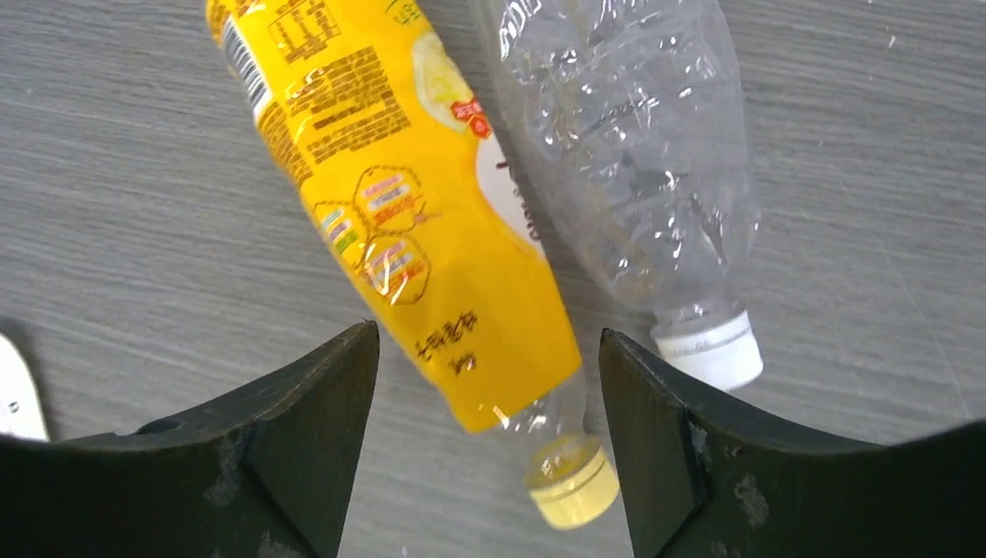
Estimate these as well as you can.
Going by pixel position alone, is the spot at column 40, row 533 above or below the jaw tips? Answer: below
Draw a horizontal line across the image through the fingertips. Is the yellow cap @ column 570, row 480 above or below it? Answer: below
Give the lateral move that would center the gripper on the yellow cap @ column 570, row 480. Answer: right 28 millimetres
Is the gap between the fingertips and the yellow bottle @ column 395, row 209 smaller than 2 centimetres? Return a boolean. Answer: false
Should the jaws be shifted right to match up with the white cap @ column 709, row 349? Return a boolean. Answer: true
